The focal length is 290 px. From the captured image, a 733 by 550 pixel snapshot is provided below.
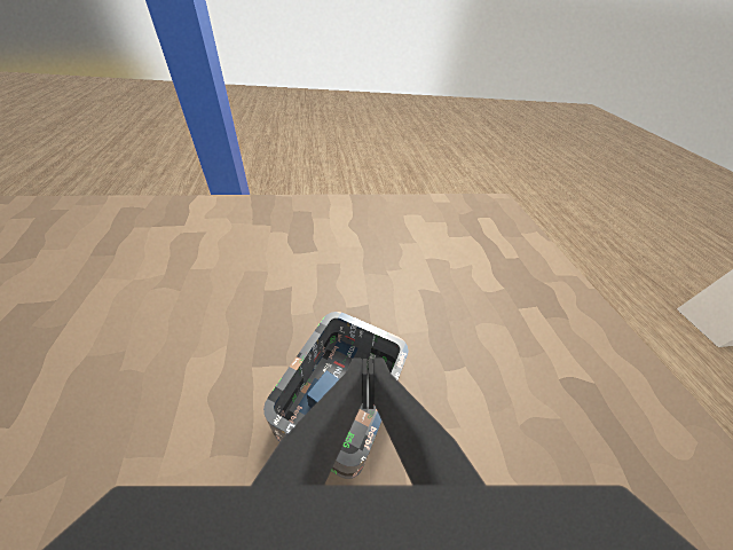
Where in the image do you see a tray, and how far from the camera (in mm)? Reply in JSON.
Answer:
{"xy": [335, 356], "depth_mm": 257}

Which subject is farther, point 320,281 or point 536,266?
point 536,266

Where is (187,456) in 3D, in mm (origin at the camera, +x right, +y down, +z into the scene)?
(-123, 125, 199)

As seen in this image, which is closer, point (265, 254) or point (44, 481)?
point (44, 481)

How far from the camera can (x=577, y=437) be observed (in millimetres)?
230

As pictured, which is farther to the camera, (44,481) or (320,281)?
(320,281)

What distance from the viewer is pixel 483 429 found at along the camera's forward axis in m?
0.228

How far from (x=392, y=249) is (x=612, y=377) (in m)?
0.255

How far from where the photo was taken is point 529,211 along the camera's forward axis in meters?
2.211

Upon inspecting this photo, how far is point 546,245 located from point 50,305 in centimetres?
56.6

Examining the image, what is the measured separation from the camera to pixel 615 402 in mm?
253

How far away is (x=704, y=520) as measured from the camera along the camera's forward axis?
20.0 cm

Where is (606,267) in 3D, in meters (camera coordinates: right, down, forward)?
(1.509, -0.047, 1.822)

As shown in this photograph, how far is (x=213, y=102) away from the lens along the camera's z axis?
1.186 meters

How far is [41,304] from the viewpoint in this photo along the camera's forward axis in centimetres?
27.1

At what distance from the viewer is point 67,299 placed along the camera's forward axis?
277 millimetres

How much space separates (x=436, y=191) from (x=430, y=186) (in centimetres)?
9.3

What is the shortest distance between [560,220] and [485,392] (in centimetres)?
239.0
